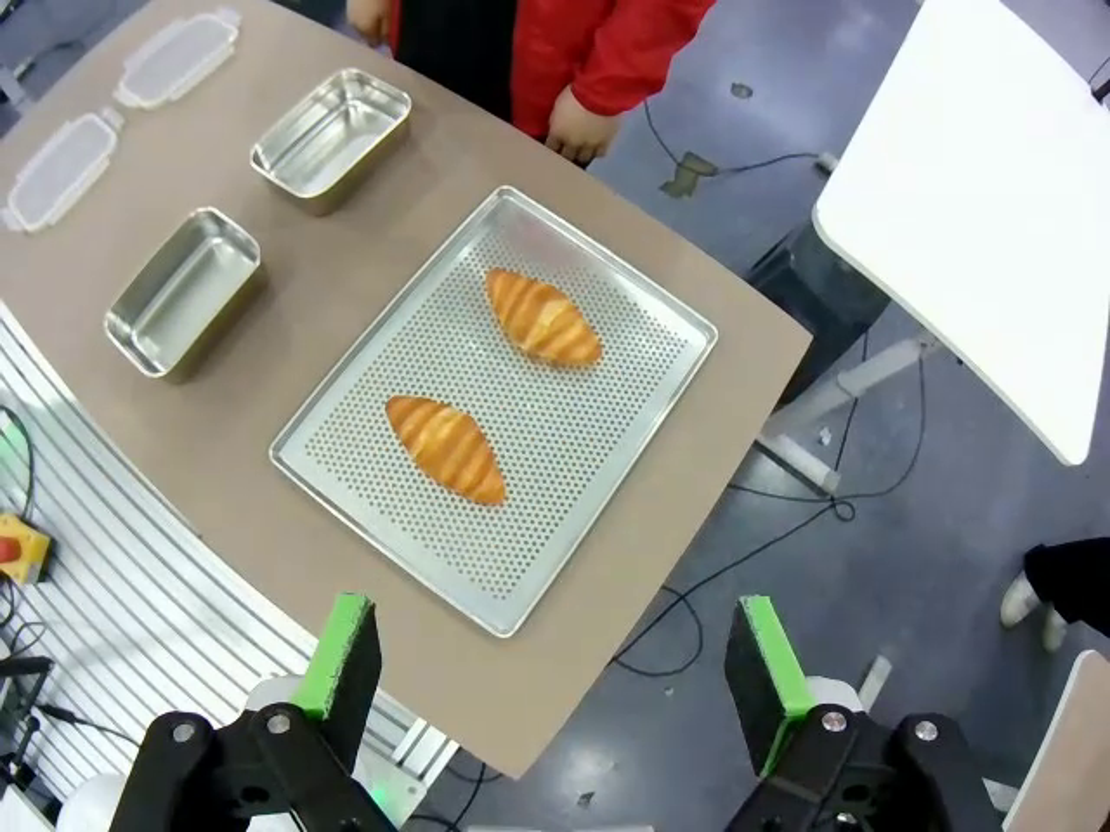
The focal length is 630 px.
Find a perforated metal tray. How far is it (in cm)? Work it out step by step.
Location: (568, 432)
Edges: (378, 318), (614, 488)
Apparent span = sqrt((614 - 378)**2 + (488 - 318)**2) = 291 px
Actual span ~ 30.9 cm
Distance = focal length * actual span / apparent span = 630 * 30.9 / 291 = 66.9 cm
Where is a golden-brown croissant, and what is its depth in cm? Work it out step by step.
Location: (441, 437)
Edges: (415, 397), (486, 504)
Apparent span = sqrt((486 - 415)**2 + (504 - 397)**2) = 128 px
Actual span ~ 12.5 cm
Distance = focal length * actual span / apparent span = 630 * 12.5 / 128 = 61.5 cm
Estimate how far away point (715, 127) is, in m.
1.907
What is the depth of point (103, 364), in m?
0.600
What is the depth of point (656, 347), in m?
0.681
